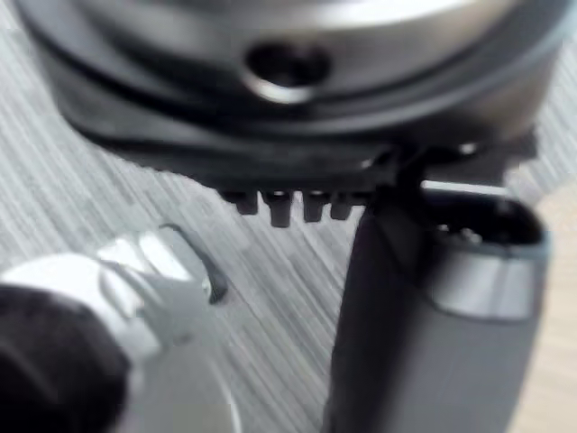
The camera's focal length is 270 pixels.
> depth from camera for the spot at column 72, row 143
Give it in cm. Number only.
51.1
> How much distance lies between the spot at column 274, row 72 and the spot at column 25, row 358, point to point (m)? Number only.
0.103
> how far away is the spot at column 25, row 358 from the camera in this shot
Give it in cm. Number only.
7.6
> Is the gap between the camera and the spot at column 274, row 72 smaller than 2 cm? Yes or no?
no
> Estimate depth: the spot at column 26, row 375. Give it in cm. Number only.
7.3
